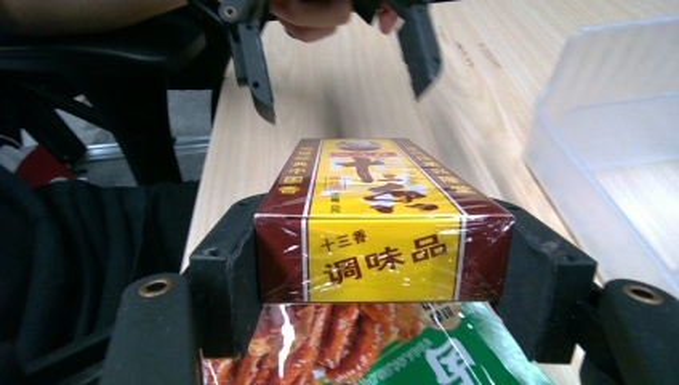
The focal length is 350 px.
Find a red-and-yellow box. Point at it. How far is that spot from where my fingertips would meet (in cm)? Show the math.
Where the fingertips would meet: at (366, 219), depth ≈ 11.2 cm
Red-and-yellow box: at (380, 231), depth ≈ 7.6 cm
Ahead = object depth - fingertip depth = 7.6 - 11.2 = -3.6 cm
Right of the fingertips ≈ 0.0 cm
Down from the fingertips ≈ 0.0 cm
Straight-line distance = √(ahead² + right² + down²) = √((-3.6)² + 0.0² + 0.0²) = 3.6 cm
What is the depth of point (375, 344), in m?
0.179
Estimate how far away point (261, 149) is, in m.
0.301
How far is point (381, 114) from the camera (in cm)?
32.0
